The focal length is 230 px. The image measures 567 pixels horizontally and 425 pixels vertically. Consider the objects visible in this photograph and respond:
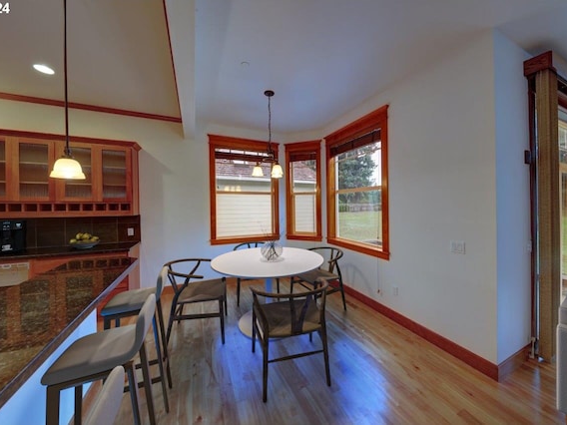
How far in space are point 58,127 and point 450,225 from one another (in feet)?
15.5

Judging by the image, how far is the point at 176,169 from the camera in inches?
139

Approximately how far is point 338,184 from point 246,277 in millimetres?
2466

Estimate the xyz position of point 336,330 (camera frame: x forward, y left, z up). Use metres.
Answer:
(2.45, -0.58, -1.28)

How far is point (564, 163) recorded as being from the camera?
8.38 ft

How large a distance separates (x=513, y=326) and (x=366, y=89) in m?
2.70

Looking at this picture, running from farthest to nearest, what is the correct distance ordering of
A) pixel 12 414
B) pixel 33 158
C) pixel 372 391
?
pixel 33 158
pixel 372 391
pixel 12 414

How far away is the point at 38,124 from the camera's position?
287 cm

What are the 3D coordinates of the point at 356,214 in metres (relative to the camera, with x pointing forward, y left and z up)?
(3.42, -1.11, -0.04)

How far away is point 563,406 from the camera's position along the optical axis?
4.22ft

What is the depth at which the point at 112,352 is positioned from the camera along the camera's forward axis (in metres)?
1.10

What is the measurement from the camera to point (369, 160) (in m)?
3.15

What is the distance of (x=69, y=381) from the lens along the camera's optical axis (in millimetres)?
971

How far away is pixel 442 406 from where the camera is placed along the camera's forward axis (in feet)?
5.10

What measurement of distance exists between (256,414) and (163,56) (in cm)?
302

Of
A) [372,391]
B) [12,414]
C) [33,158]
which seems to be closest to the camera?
[12,414]

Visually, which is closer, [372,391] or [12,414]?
[12,414]

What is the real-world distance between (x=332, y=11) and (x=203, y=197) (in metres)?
2.92

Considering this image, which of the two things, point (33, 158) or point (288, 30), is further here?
point (33, 158)

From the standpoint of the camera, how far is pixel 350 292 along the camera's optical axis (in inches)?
132

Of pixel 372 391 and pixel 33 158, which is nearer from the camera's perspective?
pixel 372 391

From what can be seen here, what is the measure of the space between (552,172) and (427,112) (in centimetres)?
110

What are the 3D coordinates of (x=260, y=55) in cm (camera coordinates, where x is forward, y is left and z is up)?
(206, 21, 143)
